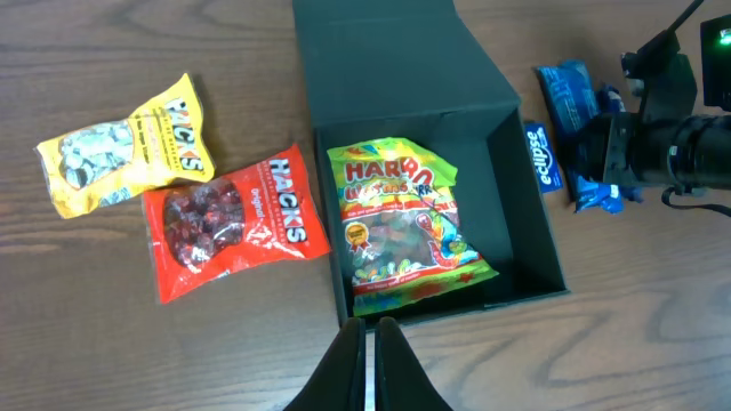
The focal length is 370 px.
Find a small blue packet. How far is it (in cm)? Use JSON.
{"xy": [552, 172], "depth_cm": 40.4}
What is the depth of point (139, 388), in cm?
33.7
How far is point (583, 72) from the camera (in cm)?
42.9
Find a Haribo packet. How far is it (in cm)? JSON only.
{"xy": [415, 262], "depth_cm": 35.5}
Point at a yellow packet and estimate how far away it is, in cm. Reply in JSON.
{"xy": [115, 159], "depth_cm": 34.1}
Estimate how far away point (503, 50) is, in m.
0.46
